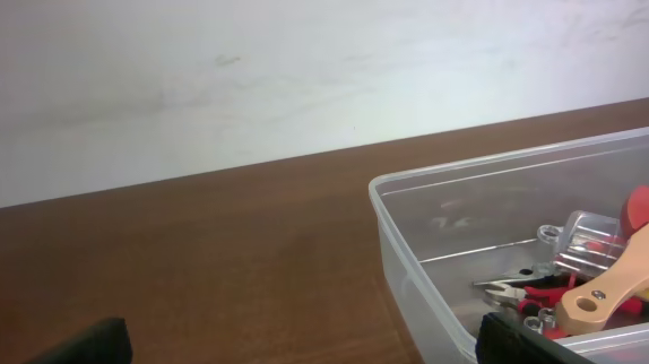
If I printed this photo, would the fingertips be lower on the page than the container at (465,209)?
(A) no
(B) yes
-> B
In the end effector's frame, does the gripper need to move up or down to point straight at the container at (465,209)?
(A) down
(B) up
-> A
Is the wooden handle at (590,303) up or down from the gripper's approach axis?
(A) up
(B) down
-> B
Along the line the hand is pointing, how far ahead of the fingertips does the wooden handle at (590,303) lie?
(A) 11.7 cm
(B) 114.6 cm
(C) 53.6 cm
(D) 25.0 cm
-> A
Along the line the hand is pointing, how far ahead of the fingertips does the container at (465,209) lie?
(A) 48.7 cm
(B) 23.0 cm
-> B
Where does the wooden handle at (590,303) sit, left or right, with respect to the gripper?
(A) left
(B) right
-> B
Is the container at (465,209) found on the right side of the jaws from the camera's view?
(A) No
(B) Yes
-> B
